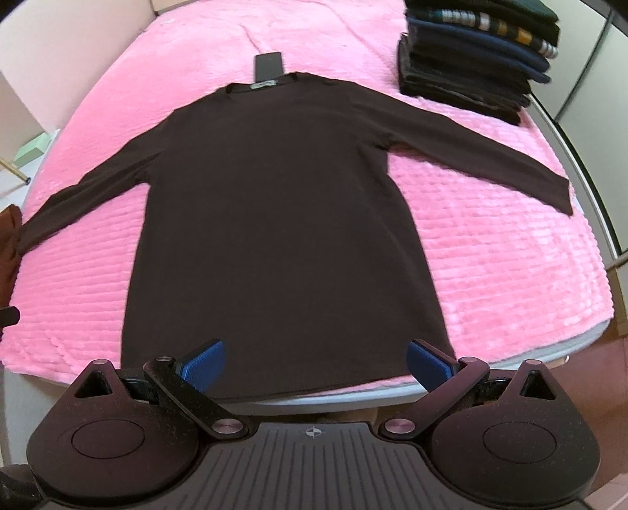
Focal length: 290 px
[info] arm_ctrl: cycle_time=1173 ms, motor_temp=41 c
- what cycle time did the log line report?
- 1173 ms
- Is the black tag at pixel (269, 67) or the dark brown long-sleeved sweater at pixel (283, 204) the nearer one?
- Looks like the dark brown long-sleeved sweater.
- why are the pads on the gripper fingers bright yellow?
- they're blue, not yellow
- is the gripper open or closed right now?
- the gripper is open.
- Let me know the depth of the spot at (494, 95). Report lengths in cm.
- It's about 47.5 cm away.
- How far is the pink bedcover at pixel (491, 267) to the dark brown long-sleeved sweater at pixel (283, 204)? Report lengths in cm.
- Straight line: 34.0 cm.
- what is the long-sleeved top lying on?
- it's laid out on a pink textured bedcover.
